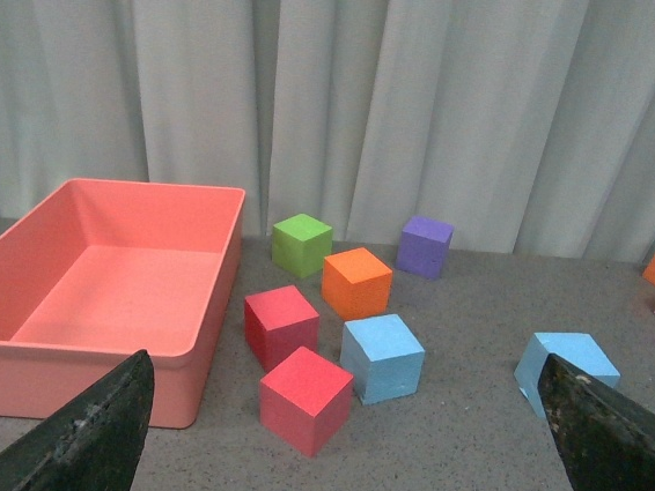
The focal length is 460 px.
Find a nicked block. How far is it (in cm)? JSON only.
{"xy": [307, 392], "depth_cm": 38.4}
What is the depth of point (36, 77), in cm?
63.0
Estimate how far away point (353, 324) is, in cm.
46.5
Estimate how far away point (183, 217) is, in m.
0.644
